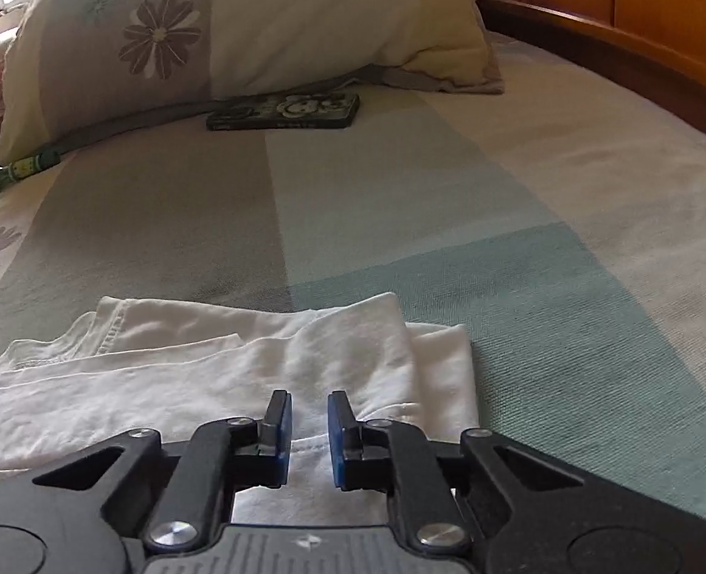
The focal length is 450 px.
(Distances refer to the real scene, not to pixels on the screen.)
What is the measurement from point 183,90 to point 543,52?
21.47 inches

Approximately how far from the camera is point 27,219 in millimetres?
373

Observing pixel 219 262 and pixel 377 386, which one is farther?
pixel 219 262

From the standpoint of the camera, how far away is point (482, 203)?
11.56 inches

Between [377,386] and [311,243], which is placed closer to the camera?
[377,386]

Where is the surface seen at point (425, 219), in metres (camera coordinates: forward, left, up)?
(0.285, -0.047, 0.043)

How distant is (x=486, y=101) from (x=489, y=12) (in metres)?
0.514

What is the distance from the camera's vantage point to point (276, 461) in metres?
0.092

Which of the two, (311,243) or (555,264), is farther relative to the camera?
(311,243)

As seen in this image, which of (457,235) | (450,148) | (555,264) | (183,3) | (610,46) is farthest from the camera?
(610,46)

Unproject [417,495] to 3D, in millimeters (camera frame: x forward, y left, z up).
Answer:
(68, -11, -34)

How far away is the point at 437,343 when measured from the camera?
0.632ft

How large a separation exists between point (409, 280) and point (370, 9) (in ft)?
1.223

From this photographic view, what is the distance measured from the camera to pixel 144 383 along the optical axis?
19.2 cm

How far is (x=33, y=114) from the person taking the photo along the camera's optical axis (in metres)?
0.453

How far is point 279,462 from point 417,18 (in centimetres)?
50.6

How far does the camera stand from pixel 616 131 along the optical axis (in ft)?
1.227

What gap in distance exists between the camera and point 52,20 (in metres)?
0.422

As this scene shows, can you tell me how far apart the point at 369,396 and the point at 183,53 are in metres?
0.461

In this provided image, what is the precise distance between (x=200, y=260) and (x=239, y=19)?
334 millimetres

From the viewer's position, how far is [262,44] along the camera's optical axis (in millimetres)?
455

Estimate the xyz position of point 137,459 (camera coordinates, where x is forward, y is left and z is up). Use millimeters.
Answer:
(72, 39, -32)

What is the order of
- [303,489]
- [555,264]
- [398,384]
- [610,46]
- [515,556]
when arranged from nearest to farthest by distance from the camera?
[515,556]
[303,489]
[398,384]
[555,264]
[610,46]
